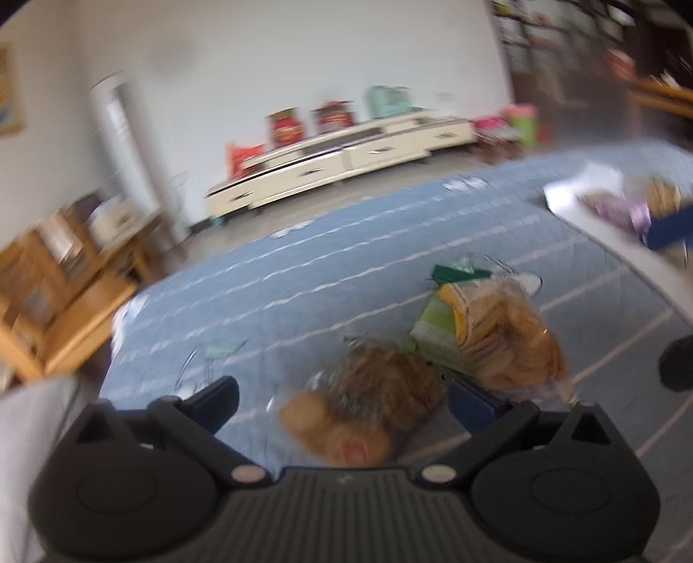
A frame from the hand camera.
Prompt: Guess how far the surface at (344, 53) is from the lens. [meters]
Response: 1.91 m.

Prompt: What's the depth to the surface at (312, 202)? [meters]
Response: 2.20 m.

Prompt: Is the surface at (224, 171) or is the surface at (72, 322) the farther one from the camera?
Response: The surface at (224, 171).

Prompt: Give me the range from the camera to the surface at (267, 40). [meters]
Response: 1.77 m.

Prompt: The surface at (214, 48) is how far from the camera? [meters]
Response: 1.73 m.

